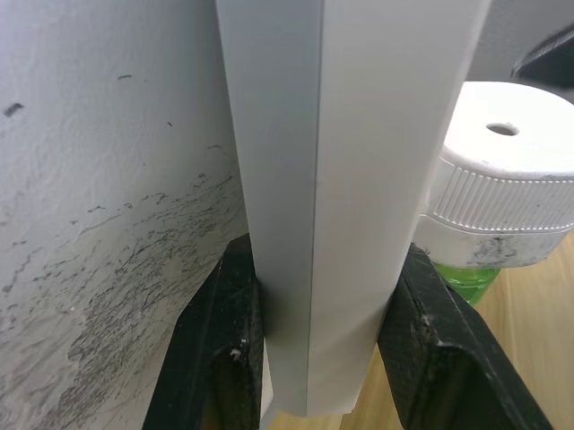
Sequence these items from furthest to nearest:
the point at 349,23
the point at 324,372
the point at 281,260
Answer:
the point at 324,372 > the point at 281,260 > the point at 349,23

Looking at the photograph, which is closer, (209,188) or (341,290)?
(341,290)

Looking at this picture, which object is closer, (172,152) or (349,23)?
(349,23)

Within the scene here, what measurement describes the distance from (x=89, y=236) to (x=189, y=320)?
29 millimetres

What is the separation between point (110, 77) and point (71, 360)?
0.063 m

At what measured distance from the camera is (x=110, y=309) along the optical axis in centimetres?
8.4

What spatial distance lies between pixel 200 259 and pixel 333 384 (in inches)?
2.03

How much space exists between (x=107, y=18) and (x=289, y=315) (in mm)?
64

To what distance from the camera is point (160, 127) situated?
0.249ft

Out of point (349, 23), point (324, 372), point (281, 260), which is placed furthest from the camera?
point (324, 372)

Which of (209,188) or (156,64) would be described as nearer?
(156,64)

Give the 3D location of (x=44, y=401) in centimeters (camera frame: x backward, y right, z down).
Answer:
(-7.7, -5.4, 4.2)

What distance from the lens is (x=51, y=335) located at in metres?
0.073

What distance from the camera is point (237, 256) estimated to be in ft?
0.247

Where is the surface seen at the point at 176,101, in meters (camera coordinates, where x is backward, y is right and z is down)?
(-0.077, -0.024, -0.024)

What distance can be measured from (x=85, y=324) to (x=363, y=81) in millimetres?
78

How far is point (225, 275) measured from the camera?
70 millimetres

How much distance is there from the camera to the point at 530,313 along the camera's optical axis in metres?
0.359

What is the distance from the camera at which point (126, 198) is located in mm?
76

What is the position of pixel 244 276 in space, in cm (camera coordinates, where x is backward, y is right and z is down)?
(-6.9, -0.8, 1.2)

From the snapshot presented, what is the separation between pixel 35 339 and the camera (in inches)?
2.75

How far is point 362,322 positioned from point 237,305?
2.7 cm

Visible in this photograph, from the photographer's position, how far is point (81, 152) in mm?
64
